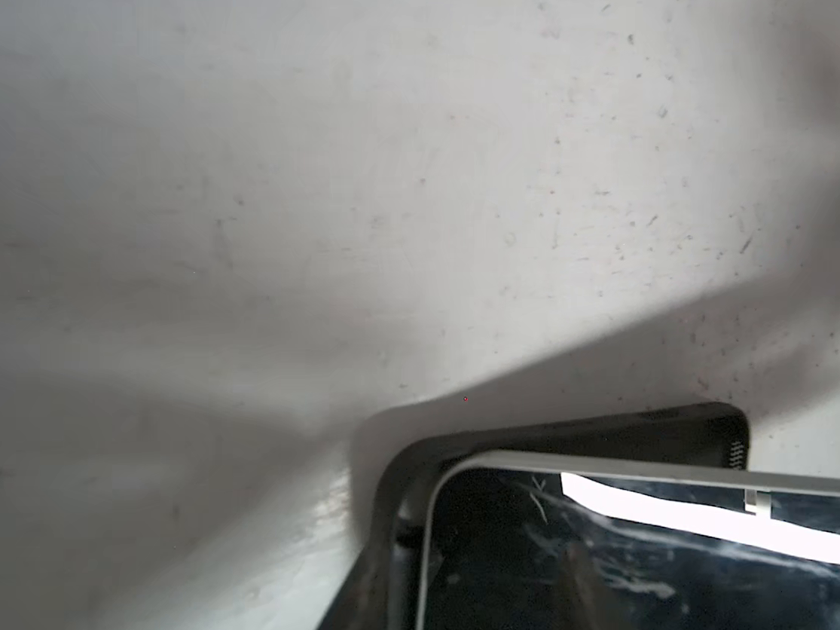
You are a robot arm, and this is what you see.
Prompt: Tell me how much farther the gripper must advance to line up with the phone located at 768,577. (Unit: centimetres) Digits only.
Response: 1.7

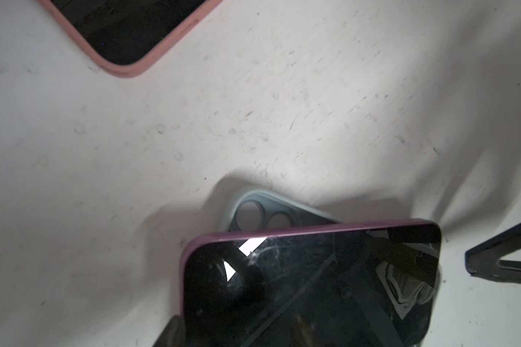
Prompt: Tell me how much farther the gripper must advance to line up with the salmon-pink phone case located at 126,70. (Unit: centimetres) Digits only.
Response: 4.3

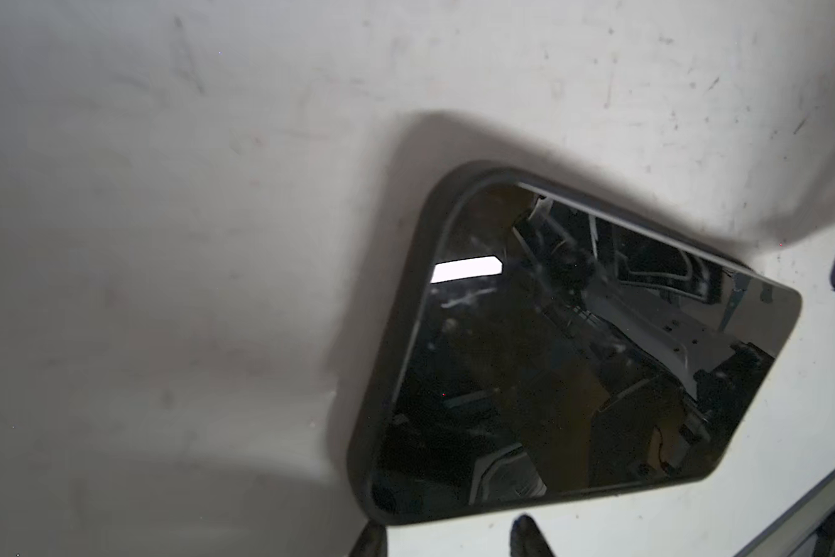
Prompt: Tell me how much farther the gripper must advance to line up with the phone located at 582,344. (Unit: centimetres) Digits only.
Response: 2.9

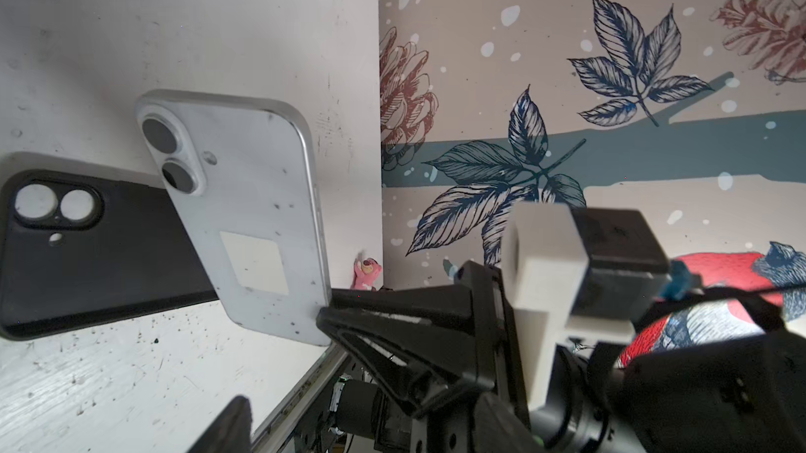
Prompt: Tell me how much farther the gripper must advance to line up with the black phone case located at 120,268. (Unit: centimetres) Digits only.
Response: 10.4

